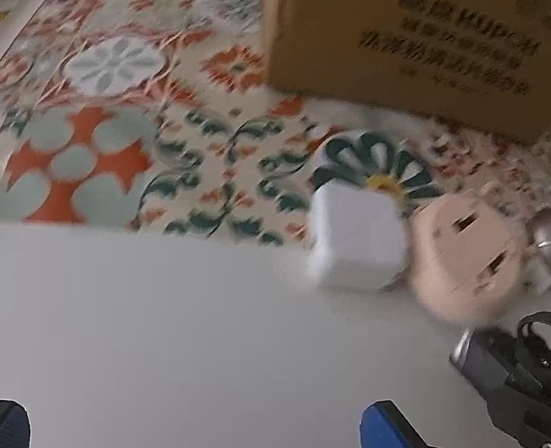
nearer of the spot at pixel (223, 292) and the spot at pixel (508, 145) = The spot at pixel (223, 292)
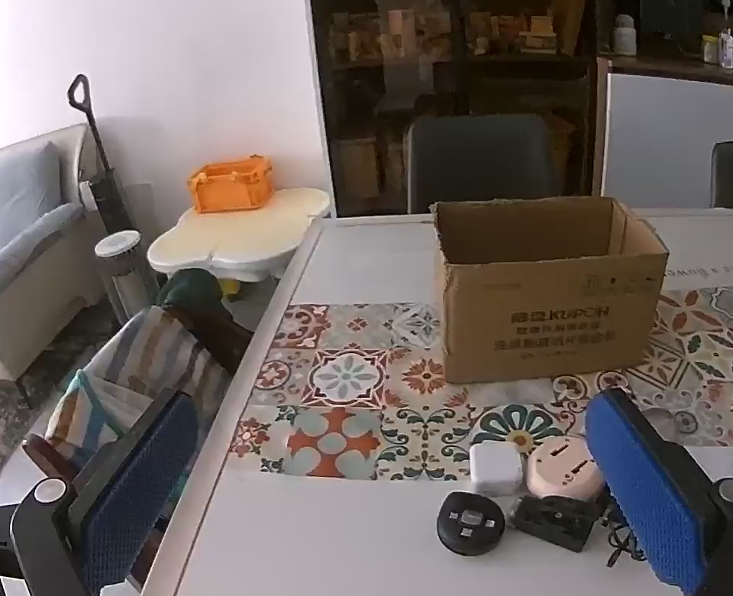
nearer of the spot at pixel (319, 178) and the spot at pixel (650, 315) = The spot at pixel (650, 315)
